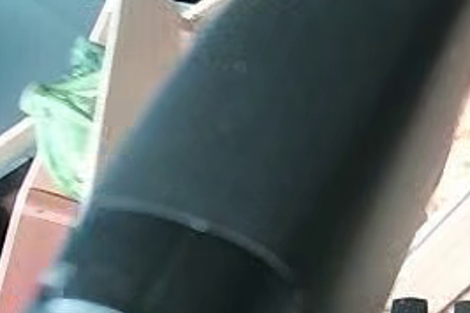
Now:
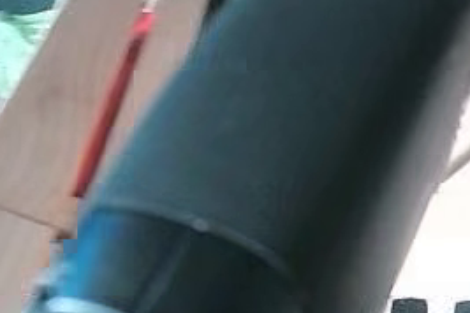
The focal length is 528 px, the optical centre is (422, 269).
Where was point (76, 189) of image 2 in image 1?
hidden
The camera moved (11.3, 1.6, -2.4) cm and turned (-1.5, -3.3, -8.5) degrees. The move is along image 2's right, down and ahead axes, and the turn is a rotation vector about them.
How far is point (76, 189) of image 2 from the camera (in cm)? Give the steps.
Same point in image 1: hidden, so can't triangulate
Depth: about 42.4 cm
